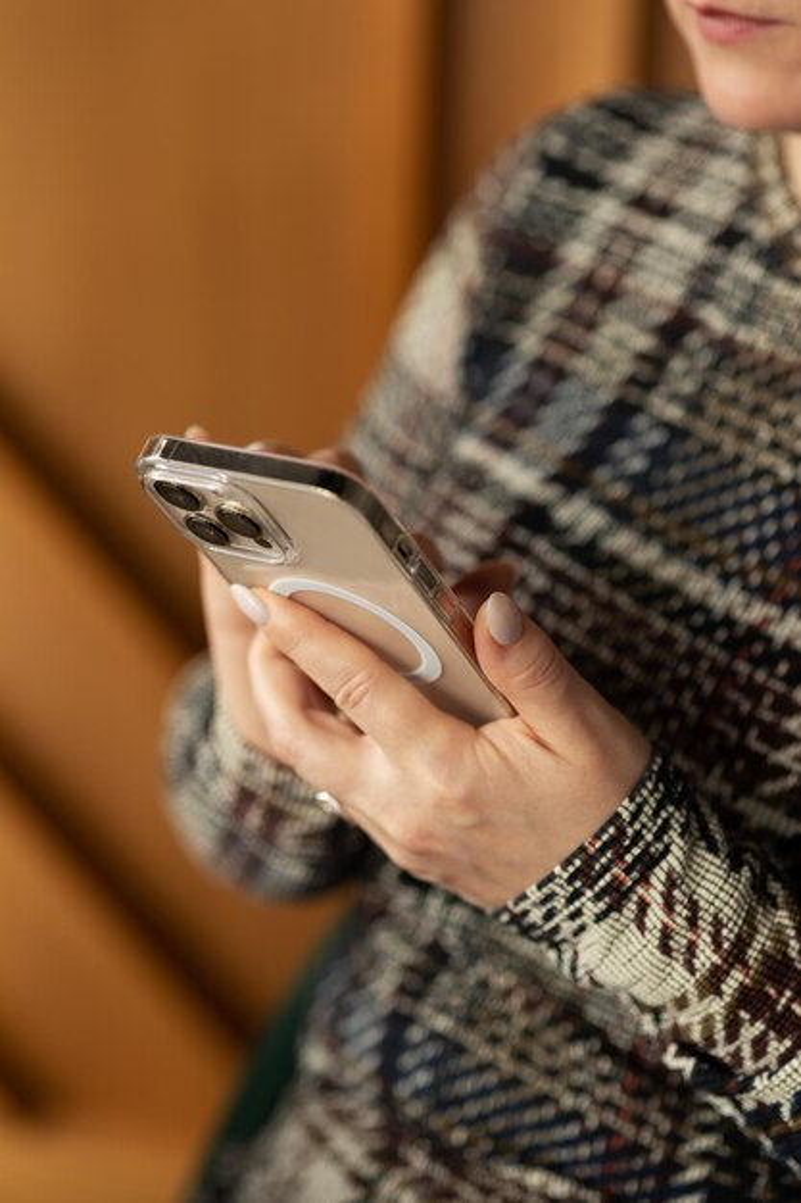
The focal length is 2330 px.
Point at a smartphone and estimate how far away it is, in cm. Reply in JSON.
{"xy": [321, 558], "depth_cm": 68.0}
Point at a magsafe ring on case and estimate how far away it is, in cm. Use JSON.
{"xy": [406, 648], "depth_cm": 71.4}
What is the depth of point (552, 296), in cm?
91.0
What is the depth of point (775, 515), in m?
0.804
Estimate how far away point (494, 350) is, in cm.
91.3
